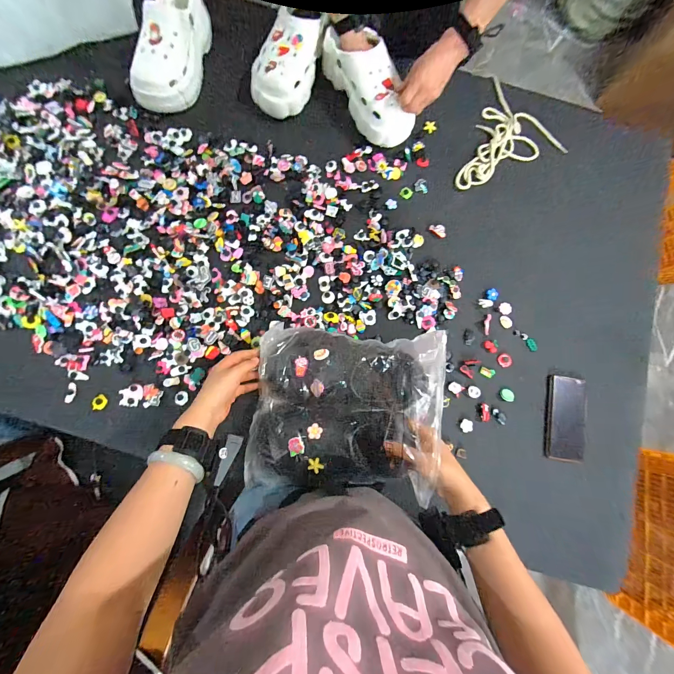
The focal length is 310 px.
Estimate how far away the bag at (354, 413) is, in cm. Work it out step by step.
Edge pixels: (257, 404), (443, 404)
True size ≈ 30.9 cm
Apparent size = 443 − 257 = 186 px
Depth = focal length × true size / apparent size = 310 × 30.9 / 186 = 51.5 cm
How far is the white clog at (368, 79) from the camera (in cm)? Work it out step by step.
Edge pixels: (331, 26), (385, 148)
True size ≈ 27.7 cm
Apparent size = √((385 − 331)² + (148 − 26)²) = 133 px
Depth = focal length × true size / apparent size = 310 × 27.7 / 133 = 64.6 cm
